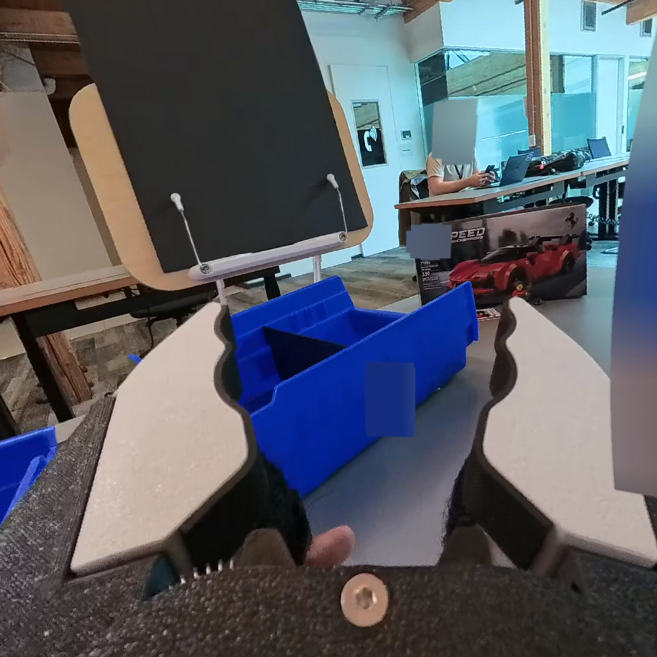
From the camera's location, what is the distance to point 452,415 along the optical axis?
0.372 metres

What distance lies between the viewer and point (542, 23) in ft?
12.551

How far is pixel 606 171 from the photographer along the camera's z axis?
3092 mm

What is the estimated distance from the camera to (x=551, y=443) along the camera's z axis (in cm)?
7.1

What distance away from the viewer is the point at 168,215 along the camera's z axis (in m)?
0.475

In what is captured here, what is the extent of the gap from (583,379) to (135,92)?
54.6 cm

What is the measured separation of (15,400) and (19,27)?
15.000 ft

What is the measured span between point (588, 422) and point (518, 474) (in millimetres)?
21

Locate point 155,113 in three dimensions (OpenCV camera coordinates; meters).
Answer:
(-0.194, -0.247, 0.477)

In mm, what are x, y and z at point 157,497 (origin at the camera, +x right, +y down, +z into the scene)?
(-28, 28, 70)

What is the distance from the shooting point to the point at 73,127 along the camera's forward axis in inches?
17.65

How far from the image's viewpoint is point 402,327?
0.341m

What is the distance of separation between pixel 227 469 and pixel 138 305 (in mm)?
1728

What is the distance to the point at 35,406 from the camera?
2601 mm

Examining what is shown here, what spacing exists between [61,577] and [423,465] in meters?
0.289

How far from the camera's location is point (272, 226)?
1.720 feet

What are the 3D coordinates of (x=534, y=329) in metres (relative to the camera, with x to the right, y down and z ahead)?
(0.055, 0.001, 0.100)
